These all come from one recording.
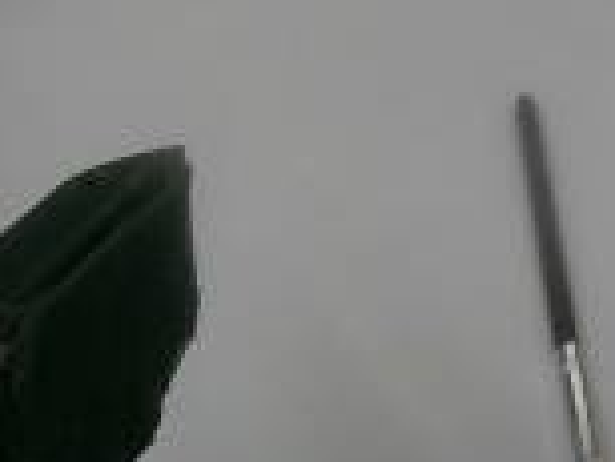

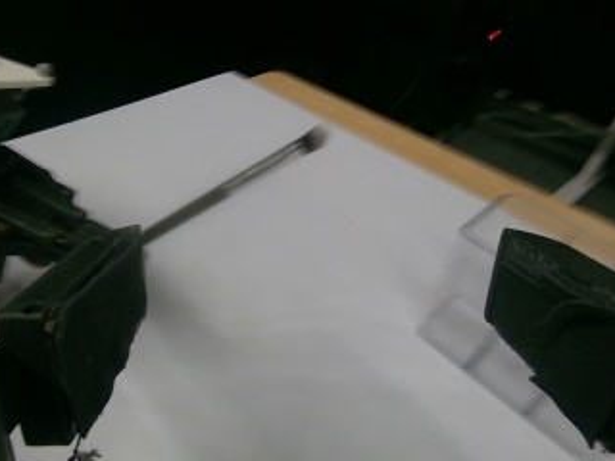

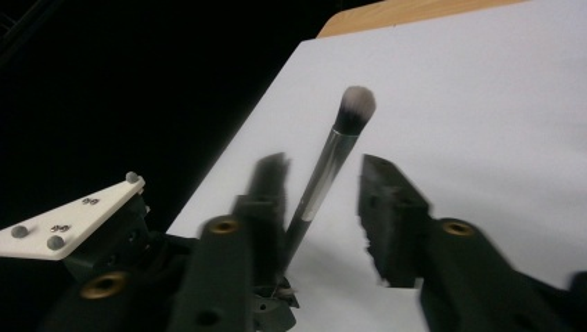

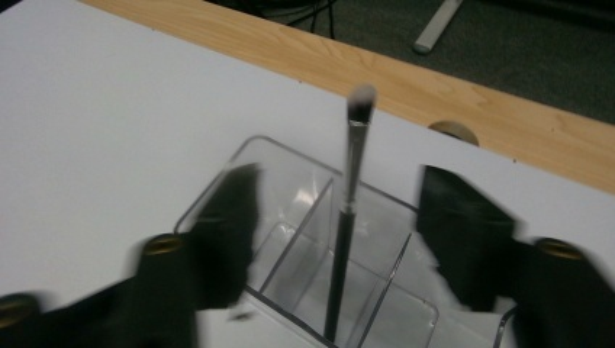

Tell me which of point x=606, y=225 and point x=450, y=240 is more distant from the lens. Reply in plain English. The farther one is point x=606, y=225.
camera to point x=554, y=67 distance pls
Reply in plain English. It's 121.6 cm away.
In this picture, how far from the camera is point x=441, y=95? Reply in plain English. Somewhere near 32.3 cm.
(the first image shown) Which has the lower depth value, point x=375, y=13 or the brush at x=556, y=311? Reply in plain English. That's the brush at x=556, y=311.
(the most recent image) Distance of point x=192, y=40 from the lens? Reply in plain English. 38.9 cm or so.
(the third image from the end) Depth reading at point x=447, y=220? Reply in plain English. It's roughly 41.7 cm from the lens.
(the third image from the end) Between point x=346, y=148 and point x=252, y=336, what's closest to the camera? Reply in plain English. Point x=252, y=336 is nearer the lens.
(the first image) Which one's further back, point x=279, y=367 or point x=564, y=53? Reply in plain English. Point x=564, y=53 lies farther out.
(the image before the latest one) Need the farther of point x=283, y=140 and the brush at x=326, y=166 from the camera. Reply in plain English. I'd go with point x=283, y=140.
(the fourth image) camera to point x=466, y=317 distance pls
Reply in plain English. About 19.6 cm from the camera.
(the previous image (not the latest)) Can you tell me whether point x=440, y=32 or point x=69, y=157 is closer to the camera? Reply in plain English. Should be point x=440, y=32.
